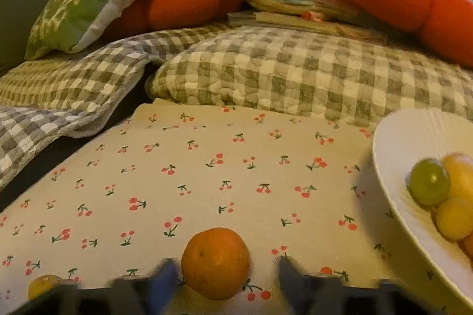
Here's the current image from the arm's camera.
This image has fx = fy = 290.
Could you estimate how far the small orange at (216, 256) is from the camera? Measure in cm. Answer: 14.0 centimetres
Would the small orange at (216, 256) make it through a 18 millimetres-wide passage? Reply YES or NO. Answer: NO
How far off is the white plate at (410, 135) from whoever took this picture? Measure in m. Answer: 0.185 metres
